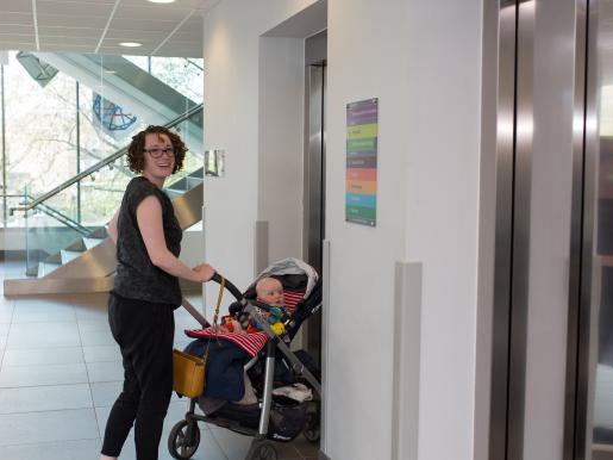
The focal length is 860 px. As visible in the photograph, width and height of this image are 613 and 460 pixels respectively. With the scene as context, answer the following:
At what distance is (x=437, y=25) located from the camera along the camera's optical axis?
346 cm

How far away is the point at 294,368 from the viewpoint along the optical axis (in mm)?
4626

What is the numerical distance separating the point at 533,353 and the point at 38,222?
8.84 m

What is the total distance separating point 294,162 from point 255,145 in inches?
11.6

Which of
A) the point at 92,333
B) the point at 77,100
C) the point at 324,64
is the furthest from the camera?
the point at 77,100

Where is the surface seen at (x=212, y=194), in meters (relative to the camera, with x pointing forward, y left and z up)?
(7.22, 0.79, 0.29)

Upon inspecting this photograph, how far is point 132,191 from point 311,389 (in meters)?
1.53

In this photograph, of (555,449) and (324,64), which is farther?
(324,64)

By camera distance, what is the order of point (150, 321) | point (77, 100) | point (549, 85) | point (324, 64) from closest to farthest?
point (549, 85) → point (150, 321) → point (324, 64) → point (77, 100)

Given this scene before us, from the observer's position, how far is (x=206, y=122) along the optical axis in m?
7.51

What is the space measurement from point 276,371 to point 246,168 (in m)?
1.89

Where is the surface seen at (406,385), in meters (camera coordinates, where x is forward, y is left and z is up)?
(3.57, -0.41, -0.64)

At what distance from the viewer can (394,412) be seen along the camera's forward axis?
3.64 m

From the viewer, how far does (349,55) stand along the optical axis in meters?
4.09

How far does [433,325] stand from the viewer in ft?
11.7

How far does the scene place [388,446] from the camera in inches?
147

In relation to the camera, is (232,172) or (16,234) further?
(16,234)

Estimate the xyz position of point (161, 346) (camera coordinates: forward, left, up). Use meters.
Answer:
(4.09, 0.69, -0.55)

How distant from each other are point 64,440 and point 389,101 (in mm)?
2816

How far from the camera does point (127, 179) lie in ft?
37.9

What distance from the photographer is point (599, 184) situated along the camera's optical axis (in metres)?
2.99

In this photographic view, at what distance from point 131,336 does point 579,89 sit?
2.28 meters
